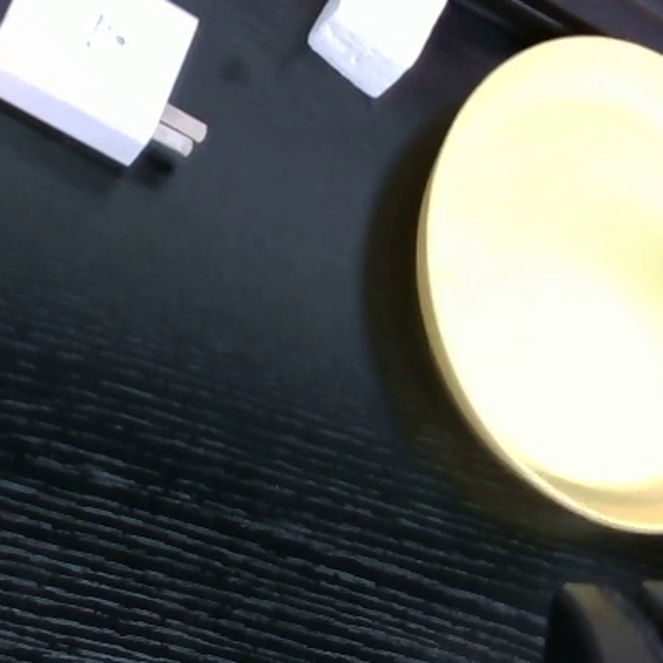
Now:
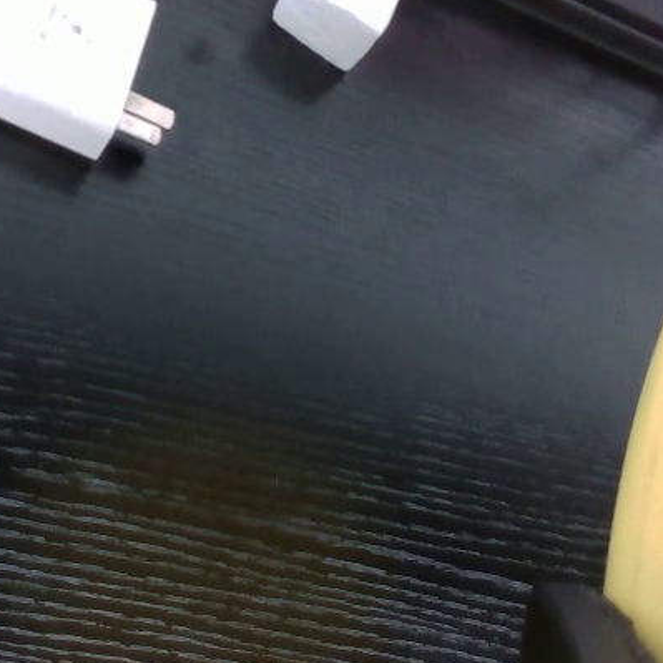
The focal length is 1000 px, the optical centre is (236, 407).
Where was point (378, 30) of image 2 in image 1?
[408, 62]
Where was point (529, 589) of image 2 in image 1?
[512, 611]
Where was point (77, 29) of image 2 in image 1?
[121, 40]
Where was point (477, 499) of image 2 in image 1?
[468, 520]
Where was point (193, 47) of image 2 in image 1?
[229, 65]
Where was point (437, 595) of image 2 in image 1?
[423, 610]
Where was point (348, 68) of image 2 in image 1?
[375, 96]
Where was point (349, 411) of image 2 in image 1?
[352, 426]
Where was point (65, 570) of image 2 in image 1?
[69, 558]
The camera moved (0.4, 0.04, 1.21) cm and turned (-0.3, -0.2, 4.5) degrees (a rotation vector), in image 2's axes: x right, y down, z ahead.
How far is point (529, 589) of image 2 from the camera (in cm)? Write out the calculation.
In image 1: (512, 611)
Lens distortion: small
With the camera's turn undone = (512, 611) rotated by (0.3, 0.2, -4.5) degrees = (530, 583)
Parallax in y = 583 - 589 = -6 px, too small to triangulate
Estimated depth ≈ 35.7 cm
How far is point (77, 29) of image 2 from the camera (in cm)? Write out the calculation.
In image 1: (121, 40)
Lens distortion: small
With the camera's turn undone = (121, 40) rotated by (0.3, 0.2, -4.5) degrees = (96, 44)
Parallax in x = 96 - 77 = 19 px
Pixels from centre = 96 - 236 = -140 px
Depth = (focal length * move right - pixels from centre * move ahead) / parallax = (1000 * 0.4 - (-140) * 1.21) / 19 = (400 - (-169.4)) / 19 = 569.4 / 19 = 30.0 cm
